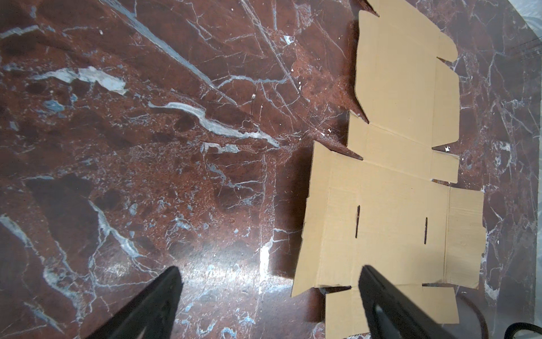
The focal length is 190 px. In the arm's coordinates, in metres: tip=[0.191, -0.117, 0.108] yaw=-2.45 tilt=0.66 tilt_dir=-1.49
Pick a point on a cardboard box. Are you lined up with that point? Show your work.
Cardboard box: pixel (386, 219)
Spot straight below the gripper: (229, 229)
Gap right in the image ≈ 0.217 m
Gap up in the image ≈ -0.008 m, ignoring height (the point only appears above the landing spot because of the viewpoint)
Image right, in the arm's axes = (cos(yaw), sin(yaw)) = (cos(-2.45), sin(-2.45)) = (-0.770, -0.638)
Image up, in the arm's axes = (-sin(yaw), cos(yaw)) = (0.638, -0.770)
Move = gap right × image right + gap up × image up = 0.217 × (-0.770, -0.638) + (-0.008) × (0.638, -0.770) = (-0.172, -0.132) m
Target = tip + move = (0.191, -0.117) + (-0.172, -0.132) = (0.019, -0.249) m
Distance to move = √((-0.172)² + (-0.132)²) = 0.217 m
Lined up (within 0.02 m)? 0.217 ≥ 0.02, so no
